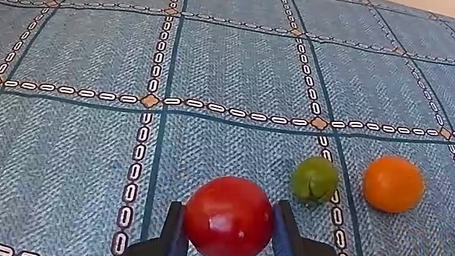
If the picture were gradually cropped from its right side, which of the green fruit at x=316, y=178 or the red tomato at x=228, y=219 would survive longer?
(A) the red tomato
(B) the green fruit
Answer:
A
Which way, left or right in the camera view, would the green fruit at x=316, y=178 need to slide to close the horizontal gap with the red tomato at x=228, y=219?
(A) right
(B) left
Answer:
B
